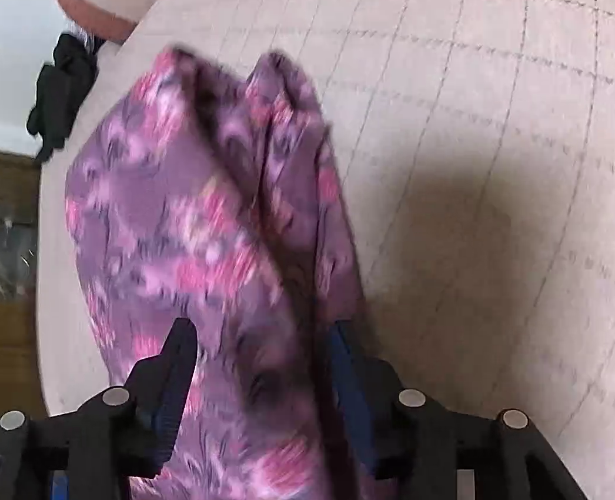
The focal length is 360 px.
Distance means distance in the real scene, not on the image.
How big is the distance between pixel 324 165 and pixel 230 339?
9.0 centimetres

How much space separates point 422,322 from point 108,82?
1.966 feet

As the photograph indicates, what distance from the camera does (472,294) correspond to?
0.12m

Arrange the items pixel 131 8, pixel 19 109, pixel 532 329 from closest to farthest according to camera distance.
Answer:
pixel 532 329 → pixel 131 8 → pixel 19 109

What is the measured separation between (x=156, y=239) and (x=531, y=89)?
0.17 meters

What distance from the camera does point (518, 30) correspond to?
4.33 inches

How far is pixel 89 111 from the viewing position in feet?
1.74

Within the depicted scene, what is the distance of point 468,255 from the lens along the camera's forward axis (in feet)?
0.41

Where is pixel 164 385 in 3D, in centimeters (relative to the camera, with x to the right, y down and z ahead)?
(-3.4, 3.4, 8.0)

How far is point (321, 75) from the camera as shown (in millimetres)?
183

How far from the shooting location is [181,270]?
142mm

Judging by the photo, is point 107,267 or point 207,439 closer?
point 207,439

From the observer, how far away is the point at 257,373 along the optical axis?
127 millimetres

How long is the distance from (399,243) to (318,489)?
102mm

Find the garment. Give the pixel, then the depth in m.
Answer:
(208, 251), 0.133 m

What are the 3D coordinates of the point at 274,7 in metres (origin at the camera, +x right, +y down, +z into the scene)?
(-0.019, -0.175, 0.217)

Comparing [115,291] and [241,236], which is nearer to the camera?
[241,236]

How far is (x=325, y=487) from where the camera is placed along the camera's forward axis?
0.12 metres
